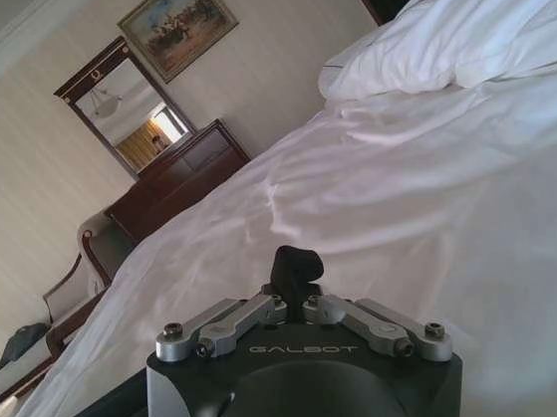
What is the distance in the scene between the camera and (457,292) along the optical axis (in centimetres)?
25.4

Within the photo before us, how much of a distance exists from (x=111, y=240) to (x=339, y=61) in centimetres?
246.5

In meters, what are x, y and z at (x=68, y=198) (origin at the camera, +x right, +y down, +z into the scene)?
(-1.874, -0.089, 3.426)

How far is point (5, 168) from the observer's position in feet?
10.893

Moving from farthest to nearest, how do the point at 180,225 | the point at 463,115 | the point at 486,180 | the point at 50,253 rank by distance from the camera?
the point at 50,253
the point at 180,225
the point at 463,115
the point at 486,180

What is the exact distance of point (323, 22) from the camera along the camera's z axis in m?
3.278

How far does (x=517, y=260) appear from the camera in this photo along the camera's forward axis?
0.237 meters

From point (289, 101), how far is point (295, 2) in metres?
0.806

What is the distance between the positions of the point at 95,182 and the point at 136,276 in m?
2.718

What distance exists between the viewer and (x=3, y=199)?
3.375 metres

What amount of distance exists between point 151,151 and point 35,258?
1478 millimetres

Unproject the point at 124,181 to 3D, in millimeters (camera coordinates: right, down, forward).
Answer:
(-1375, -240, 3440)

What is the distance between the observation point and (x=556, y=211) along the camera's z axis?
24.5 cm

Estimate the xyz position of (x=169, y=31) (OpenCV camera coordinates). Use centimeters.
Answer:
(-90.0, -147.2, 317.9)

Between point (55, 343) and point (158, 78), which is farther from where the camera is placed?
point (158, 78)

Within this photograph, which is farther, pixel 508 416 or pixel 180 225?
pixel 180 225

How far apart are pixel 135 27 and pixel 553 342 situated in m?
3.590

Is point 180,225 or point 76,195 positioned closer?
point 180,225

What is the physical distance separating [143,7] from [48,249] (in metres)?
2.288

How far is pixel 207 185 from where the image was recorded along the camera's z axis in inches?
120.11

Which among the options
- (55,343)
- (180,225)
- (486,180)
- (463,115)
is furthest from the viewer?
(55,343)

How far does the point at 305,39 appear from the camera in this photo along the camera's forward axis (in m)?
3.298

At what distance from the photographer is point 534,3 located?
15.37 inches
